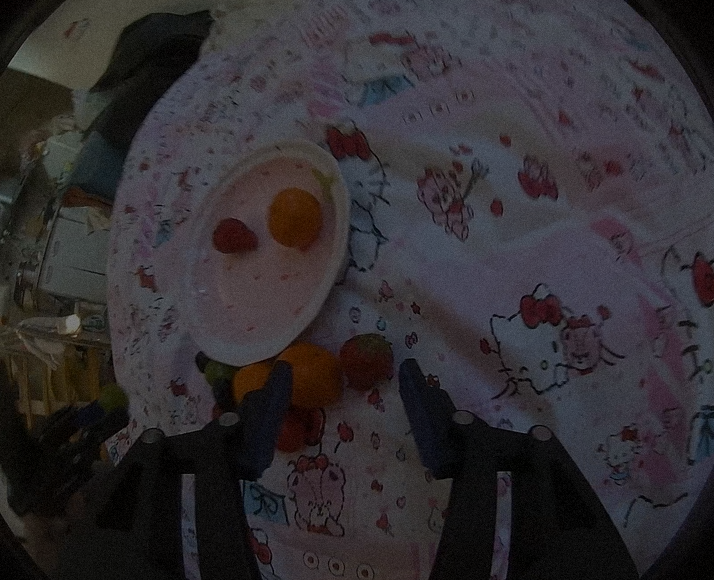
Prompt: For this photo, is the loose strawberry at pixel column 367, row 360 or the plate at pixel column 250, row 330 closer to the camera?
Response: loose strawberry

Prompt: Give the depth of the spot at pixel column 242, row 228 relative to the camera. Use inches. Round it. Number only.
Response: 9

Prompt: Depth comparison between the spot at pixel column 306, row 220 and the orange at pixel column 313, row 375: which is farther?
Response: spot at pixel column 306, row 220

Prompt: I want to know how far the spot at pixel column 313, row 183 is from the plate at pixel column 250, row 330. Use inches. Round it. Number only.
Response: 5

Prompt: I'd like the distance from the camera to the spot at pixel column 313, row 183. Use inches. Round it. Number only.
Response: 8

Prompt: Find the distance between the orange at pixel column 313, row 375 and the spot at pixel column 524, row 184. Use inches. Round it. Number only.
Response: 7

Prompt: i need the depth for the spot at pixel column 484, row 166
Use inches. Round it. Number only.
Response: 6

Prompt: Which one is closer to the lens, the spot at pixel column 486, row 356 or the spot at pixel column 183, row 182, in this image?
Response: spot at pixel column 486, row 356

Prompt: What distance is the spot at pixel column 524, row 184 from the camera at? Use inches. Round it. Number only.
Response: 5

